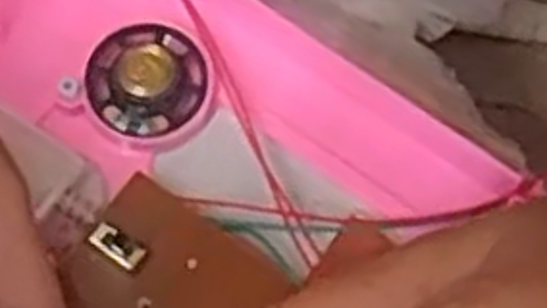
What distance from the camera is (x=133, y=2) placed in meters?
0.303

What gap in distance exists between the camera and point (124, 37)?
0.294 m

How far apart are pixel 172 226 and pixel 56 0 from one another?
0.065m

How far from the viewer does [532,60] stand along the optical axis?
409 millimetres

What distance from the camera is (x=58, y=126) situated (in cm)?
29.4

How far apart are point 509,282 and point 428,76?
0.355 feet

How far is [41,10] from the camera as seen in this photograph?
300 millimetres

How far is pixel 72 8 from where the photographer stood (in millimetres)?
301

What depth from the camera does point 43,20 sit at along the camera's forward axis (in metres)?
0.300

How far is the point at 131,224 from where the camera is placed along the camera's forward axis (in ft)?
0.904

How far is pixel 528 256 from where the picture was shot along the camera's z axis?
0.674ft

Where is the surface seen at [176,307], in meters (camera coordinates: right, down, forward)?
(-0.021, 0.033, 0.270)

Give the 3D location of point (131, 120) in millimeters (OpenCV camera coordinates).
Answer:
(-32, -8, 289)

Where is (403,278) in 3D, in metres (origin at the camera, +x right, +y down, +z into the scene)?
(0.023, 0.022, 0.227)
